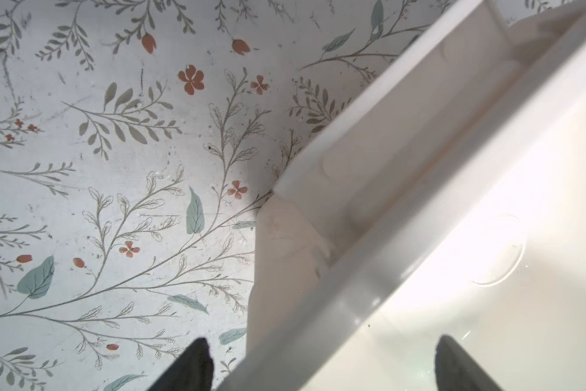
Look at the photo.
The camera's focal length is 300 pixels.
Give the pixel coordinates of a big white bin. (403, 240)
